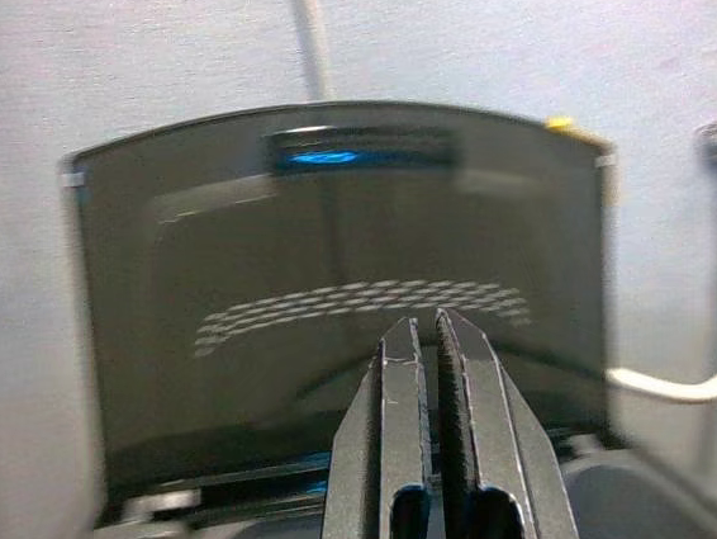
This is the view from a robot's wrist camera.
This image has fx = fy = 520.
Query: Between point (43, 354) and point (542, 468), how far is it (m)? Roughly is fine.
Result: 0.58 m
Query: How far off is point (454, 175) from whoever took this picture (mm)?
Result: 448 mm
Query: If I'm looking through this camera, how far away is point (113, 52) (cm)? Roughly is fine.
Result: 53 cm
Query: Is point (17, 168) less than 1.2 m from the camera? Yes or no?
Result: yes
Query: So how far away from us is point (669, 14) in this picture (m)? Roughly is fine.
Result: 0.61 m
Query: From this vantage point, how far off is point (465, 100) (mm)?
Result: 578 mm
